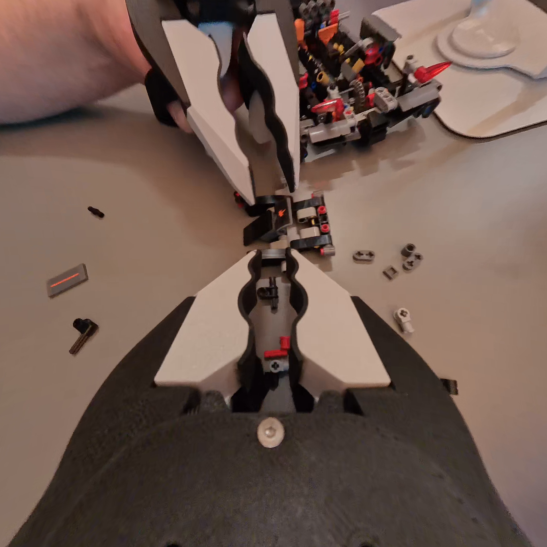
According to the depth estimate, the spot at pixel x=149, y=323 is 0.17 metres from the camera.
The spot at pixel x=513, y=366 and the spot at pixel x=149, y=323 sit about 0.24 metres from each other.
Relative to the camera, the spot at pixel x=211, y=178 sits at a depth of 0.22 metres.
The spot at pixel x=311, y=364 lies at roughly 0.07 metres from the camera.
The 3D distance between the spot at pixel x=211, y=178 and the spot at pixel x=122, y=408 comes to 0.20 metres.
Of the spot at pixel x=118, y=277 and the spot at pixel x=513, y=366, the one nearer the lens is the spot at pixel x=513, y=366.
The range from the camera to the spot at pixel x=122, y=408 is 0.06 metres.
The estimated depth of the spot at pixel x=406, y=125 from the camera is 0.22 metres.
